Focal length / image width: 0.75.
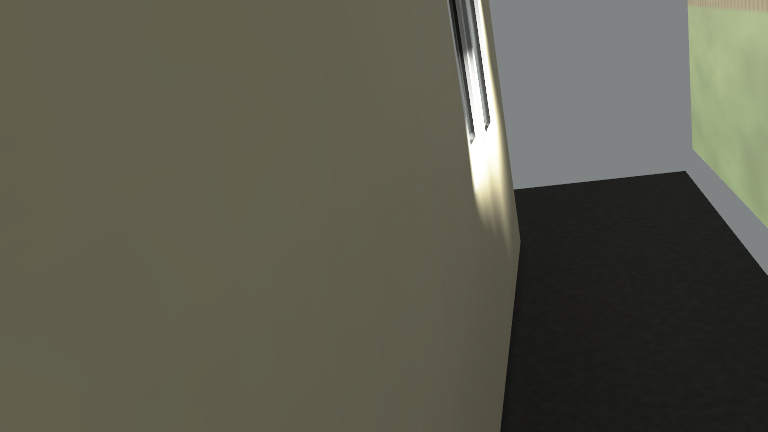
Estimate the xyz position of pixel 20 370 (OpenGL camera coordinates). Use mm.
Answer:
(-241, -103, -388)

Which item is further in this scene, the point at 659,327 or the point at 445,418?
the point at 659,327

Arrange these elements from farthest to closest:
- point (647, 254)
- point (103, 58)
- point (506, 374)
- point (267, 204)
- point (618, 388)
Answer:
point (647, 254) > point (506, 374) > point (618, 388) > point (267, 204) > point (103, 58)

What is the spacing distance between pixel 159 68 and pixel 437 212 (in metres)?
1.172

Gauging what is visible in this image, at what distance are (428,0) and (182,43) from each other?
1.386m

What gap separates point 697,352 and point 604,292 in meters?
0.720

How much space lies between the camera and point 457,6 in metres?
2.635

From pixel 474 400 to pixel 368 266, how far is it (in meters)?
1.052

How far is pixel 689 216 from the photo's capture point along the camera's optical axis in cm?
410.2

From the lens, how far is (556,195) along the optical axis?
507.7cm

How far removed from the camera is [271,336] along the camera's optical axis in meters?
0.705

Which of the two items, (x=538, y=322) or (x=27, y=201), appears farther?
(x=538, y=322)

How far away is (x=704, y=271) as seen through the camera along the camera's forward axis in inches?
131.15

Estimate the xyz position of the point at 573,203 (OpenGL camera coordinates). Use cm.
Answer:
(156.0, 10.3, -480.5)

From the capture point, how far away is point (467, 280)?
79.21 inches

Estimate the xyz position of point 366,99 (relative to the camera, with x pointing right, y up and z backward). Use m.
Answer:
(-0.034, 0.228, -1.145)

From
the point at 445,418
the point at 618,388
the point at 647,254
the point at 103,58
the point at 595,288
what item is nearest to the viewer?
the point at 103,58

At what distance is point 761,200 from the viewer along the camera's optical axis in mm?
3960

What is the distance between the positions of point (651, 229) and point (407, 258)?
3242mm

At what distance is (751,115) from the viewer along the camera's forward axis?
13.080 ft

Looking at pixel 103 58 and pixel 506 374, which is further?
pixel 506 374

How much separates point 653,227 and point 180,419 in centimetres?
406.7

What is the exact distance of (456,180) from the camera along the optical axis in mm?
1998
